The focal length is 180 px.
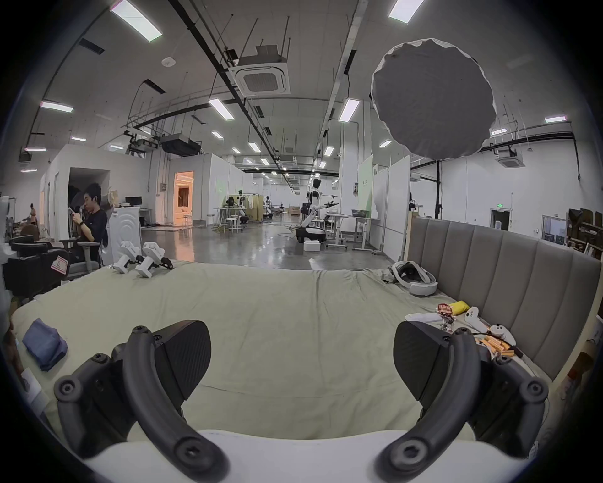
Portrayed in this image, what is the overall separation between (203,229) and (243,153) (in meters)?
3.767

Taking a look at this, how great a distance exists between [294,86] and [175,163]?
5.638 meters

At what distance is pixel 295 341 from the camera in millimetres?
435

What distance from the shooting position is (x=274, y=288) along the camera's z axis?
75.7 cm

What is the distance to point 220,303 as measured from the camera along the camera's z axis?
590 mm

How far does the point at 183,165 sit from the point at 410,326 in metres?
8.377

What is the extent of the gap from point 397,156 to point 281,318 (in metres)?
8.215

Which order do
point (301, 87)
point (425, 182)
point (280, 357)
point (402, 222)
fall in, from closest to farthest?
point (280, 357) → point (402, 222) → point (301, 87) → point (425, 182)

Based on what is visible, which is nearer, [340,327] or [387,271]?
[340,327]

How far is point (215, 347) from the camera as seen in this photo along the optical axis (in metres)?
0.370

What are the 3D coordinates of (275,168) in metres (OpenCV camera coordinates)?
(-1.121, -3.161, 7.231)

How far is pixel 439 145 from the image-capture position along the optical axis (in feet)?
2.677

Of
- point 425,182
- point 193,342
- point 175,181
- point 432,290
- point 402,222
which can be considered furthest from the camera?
point 425,182

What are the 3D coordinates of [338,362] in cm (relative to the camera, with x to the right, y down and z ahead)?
(8.8, 28.9, 36.1)

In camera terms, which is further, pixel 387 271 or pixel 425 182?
pixel 425 182

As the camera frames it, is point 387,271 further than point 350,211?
No

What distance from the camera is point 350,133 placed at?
215.64 inches

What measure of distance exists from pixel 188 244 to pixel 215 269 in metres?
3.603

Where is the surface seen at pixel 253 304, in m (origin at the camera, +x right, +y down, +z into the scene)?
(-0.174, 0.229, 0.612)

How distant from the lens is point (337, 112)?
5.393 m

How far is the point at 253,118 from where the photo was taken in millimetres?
5317

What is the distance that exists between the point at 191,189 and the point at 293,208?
437.6 cm

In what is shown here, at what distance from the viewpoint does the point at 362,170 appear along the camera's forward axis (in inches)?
162.70
